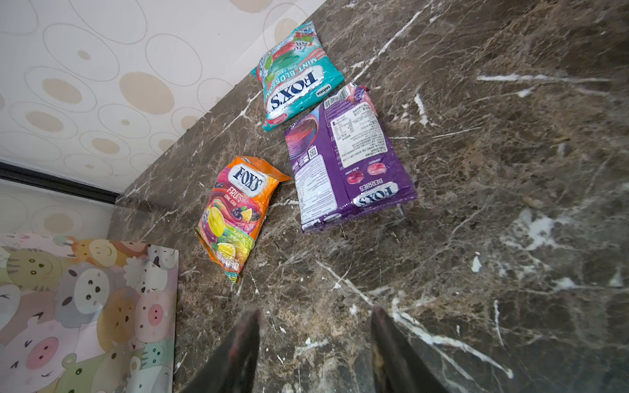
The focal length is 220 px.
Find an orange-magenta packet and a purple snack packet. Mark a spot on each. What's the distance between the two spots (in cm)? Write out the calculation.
Orange-magenta packet: at (230, 223), depth ≈ 30.0 cm
Purple snack packet: at (352, 179), depth ≈ 22.8 cm
Offset in the image plane ≈ 16.2 cm
Depth offset = 30.0 - 22.8 = 7.2 cm
Straight-line distance = √(offset in the image plane² + depth offset²) = √(16.2² + 7.2²) = 17.7 cm
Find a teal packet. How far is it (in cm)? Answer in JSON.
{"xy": [295, 71], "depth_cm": 32.6}
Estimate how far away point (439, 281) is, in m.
0.185
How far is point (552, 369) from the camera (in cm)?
13.9
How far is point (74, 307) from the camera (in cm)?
24.5
